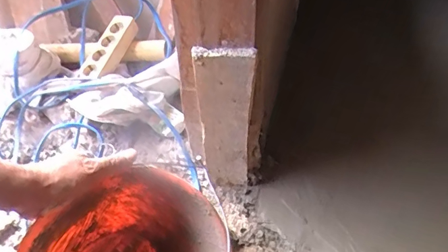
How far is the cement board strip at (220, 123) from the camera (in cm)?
67.1
